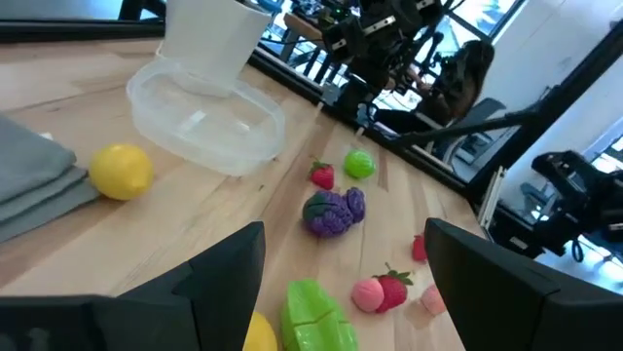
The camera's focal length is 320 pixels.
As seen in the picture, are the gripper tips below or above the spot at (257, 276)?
The gripper tips appear above the spot at (257, 276) in the picture.
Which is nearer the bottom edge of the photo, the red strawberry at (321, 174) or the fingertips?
The fingertips are closer to the bottom edge than the red strawberry at (321, 174).
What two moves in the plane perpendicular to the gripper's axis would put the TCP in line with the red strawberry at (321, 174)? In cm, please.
In the gripper frame, pointing the fingers straight at the red strawberry at (321, 174) calls for a shift of 0.1cm to the left and 8.7cm down.
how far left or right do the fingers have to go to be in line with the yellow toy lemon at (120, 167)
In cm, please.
Roughly 15.6cm to the left for the yellow toy lemon at (120, 167).
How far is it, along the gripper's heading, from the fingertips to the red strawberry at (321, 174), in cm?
31.5cm along the approach axis.
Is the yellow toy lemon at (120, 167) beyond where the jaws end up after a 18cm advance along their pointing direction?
No.
